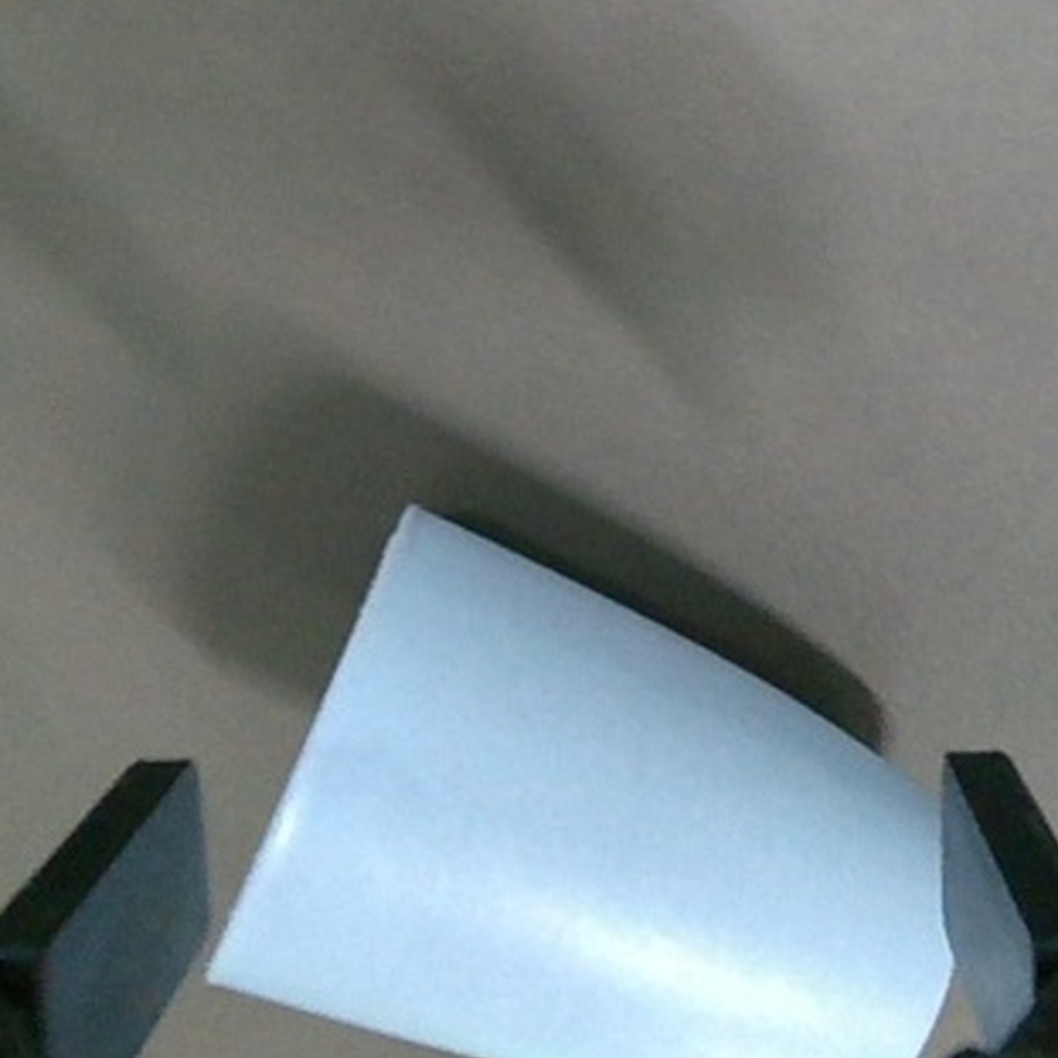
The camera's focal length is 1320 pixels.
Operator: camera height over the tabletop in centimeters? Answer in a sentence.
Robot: The camera is at 19.1 cm.
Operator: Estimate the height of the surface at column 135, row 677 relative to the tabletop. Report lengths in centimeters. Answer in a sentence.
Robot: Its height is 0.0 cm.
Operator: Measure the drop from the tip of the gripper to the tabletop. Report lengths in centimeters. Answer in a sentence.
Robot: I'd estimate 7.2 cm.
